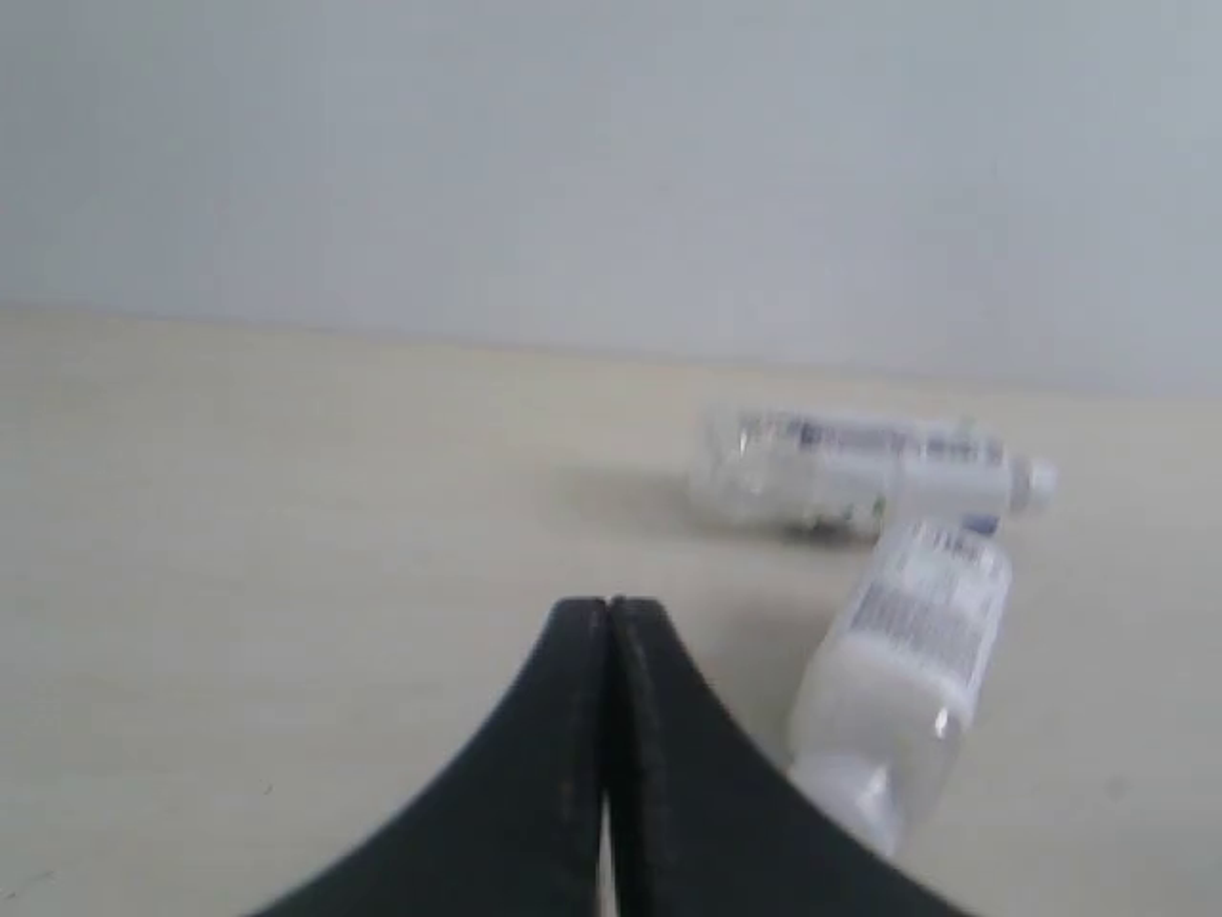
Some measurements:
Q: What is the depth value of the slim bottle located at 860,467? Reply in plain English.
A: Looks like 19.9 inches.
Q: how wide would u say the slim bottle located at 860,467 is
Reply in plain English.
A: That'd be about 2.6 inches.
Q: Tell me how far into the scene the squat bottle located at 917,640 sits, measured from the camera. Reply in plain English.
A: Around 14.3 inches.
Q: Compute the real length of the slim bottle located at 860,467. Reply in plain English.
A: I'd guess 8.4 inches.
